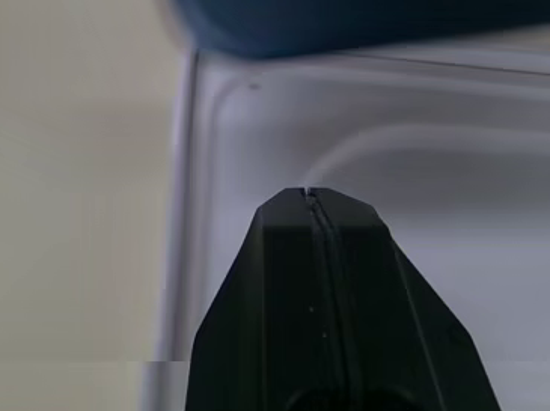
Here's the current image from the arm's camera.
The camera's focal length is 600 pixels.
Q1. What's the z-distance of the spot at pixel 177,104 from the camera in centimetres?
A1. 12.4

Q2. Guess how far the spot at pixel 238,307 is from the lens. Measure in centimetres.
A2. 6.8

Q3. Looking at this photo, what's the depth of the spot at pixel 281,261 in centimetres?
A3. 7.1

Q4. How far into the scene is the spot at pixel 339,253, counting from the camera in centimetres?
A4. 7.2

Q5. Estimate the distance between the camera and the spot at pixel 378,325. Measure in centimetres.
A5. 6.5

